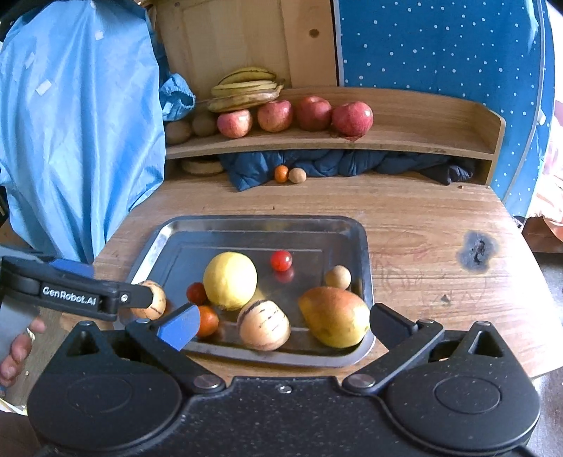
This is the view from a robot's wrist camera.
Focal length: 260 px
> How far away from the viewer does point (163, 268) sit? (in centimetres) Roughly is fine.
33
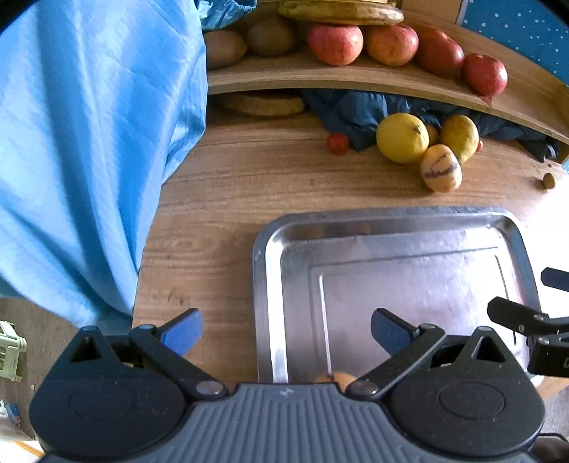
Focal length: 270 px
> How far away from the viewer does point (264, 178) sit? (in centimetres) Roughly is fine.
26
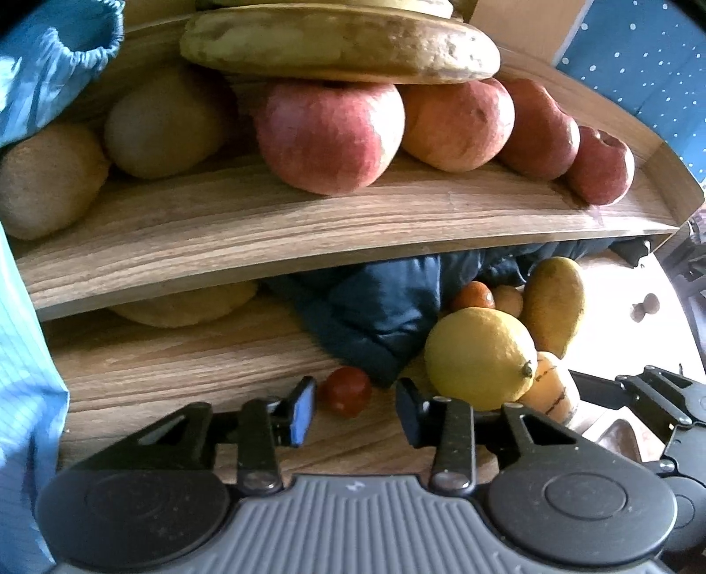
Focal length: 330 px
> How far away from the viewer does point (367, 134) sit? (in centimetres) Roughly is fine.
10
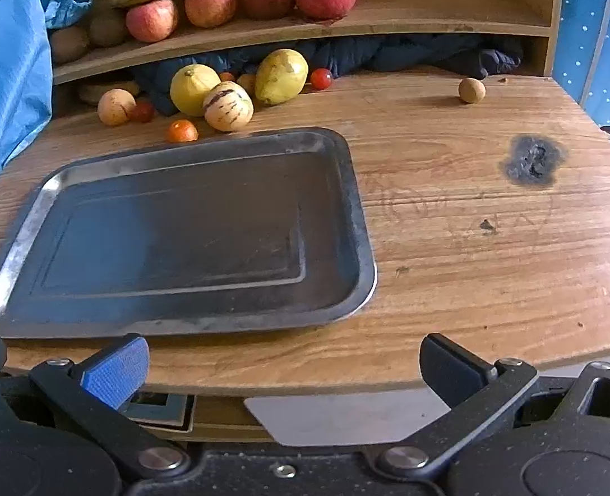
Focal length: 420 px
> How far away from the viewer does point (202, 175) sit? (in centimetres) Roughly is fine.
36
